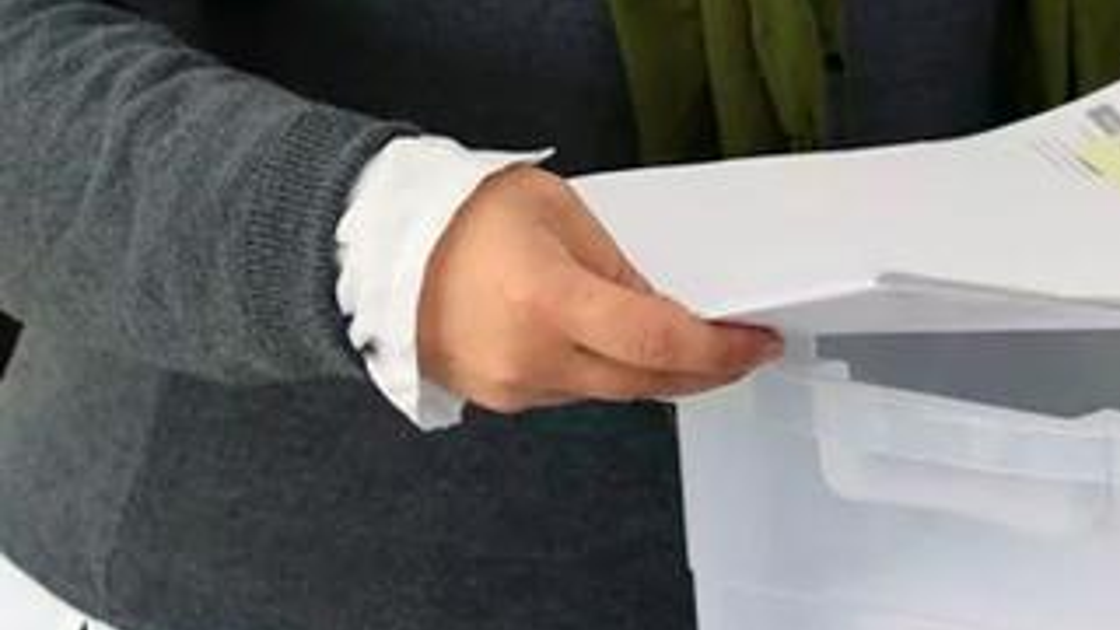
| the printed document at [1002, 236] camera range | 197.0 centimeters |
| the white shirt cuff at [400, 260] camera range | 188.7 centimeters |
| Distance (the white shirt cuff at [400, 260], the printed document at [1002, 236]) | 19.0 centimeters |
